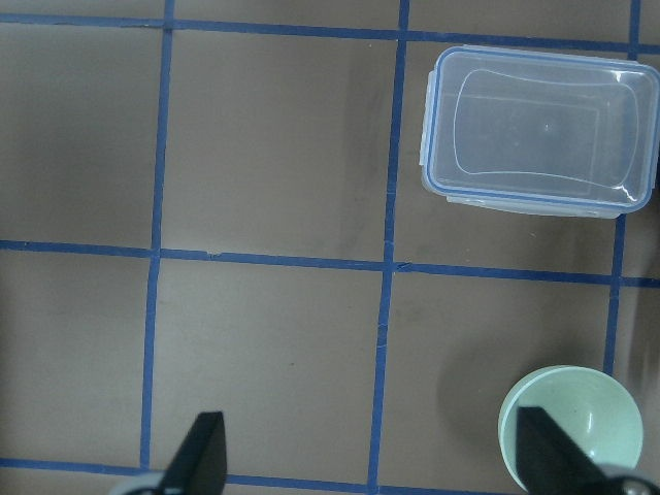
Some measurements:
tcp to the green bowl at (588,402) along the approach axis, how far
[a] 32 cm
[b] 69 cm
[c] 15 cm
Answer: [a]
What lateral offset do the fingertips have to make up to be aligned with the green bowl at (588,402)?
[a] left 25 cm
[b] right 25 cm
Answer: [b]
